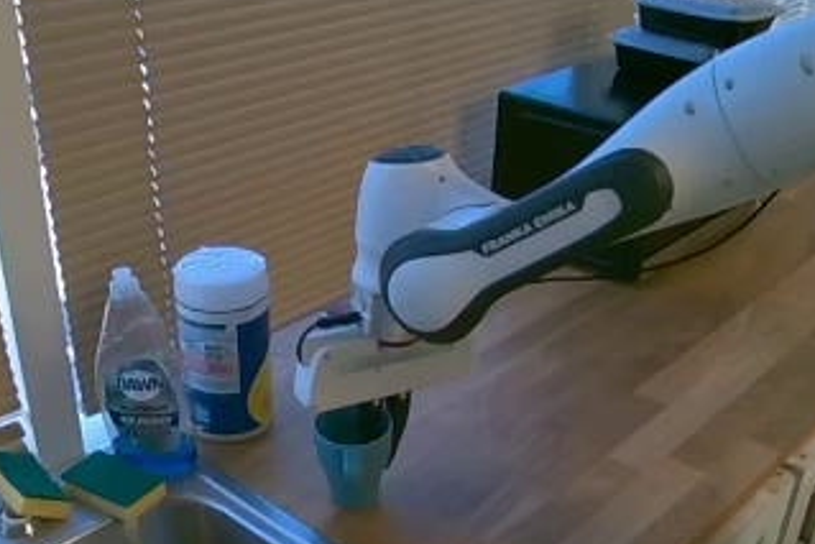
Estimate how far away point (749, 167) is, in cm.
73.7
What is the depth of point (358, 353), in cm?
101.1
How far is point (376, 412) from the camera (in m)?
1.069
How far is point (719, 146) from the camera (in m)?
0.736
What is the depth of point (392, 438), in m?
1.097
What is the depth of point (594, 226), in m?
0.771
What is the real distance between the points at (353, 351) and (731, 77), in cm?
42.1
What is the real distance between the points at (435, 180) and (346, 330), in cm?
17.5
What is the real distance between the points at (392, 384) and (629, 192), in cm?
36.4
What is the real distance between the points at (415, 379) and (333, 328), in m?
0.117
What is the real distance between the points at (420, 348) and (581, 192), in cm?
31.7
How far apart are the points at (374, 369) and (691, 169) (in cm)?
38.1
